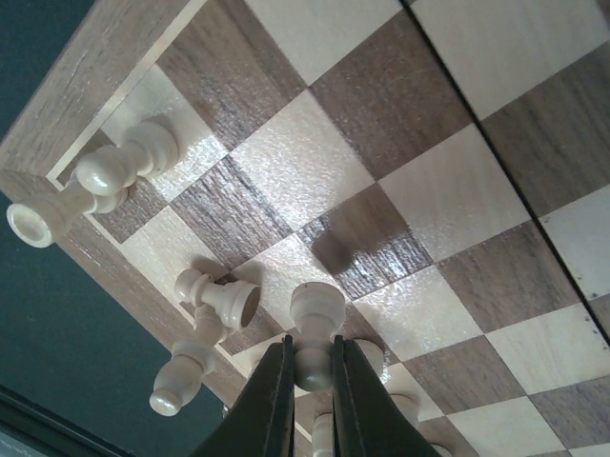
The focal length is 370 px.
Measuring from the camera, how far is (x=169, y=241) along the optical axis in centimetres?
12.9

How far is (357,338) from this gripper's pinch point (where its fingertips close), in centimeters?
3.9

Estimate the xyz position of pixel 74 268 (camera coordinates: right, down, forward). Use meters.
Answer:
(-0.112, 0.020, 0.184)

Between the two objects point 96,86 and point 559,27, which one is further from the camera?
point 96,86

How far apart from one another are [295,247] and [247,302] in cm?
2.3

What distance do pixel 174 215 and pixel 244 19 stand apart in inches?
2.51

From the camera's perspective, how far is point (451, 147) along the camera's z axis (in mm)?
92

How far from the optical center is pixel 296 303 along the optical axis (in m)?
0.104

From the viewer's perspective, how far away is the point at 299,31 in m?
0.088

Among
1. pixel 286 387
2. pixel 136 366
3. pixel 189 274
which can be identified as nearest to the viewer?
pixel 286 387

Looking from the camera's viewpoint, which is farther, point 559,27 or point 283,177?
point 283,177

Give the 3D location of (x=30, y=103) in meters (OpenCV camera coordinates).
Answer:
(-0.085, -0.040, 0.115)

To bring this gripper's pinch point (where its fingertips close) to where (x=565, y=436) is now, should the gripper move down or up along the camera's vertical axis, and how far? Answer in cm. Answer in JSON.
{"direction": "down", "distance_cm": 3.9}

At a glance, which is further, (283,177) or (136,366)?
(136,366)

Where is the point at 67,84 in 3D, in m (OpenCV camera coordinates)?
(-0.069, -0.043, 0.109)

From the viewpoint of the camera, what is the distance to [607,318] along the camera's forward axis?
104 mm

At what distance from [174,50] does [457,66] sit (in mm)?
71

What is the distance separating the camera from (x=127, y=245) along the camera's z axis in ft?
0.442

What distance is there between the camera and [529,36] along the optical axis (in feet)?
0.257

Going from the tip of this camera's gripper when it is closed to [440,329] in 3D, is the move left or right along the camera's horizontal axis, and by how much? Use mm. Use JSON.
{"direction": "right", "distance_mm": 42}

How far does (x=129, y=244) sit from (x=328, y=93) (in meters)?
0.089

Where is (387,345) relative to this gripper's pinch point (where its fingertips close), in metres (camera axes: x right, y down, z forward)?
(0.027, 0.006, 0.032)

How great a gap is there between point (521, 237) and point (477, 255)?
12 millimetres

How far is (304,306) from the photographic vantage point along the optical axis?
10.1 cm

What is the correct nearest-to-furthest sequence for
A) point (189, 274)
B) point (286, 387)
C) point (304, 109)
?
point (286, 387) < point (304, 109) < point (189, 274)

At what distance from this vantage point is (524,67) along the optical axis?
81 millimetres

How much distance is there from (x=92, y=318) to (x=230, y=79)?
0.164 m
